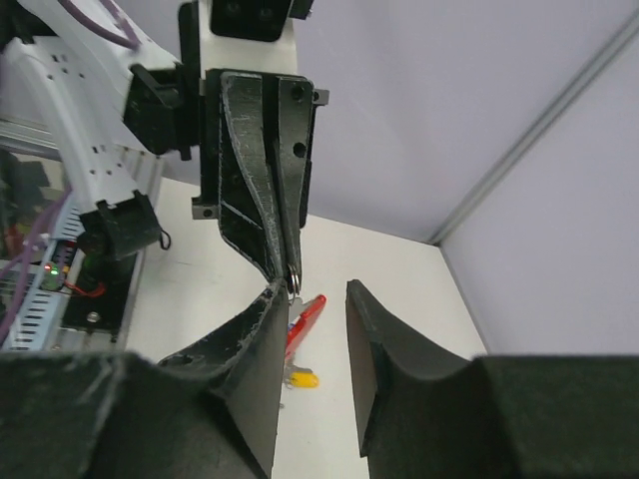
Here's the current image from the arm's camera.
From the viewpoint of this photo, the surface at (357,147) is 837 mm away.
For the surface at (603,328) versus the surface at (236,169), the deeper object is the surface at (603,328).
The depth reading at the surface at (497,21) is 682 mm.
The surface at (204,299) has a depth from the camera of 610 mm.
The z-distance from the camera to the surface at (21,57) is 407 mm.
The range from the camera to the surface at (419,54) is 707 mm.
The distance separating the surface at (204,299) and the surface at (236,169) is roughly 420 mm.
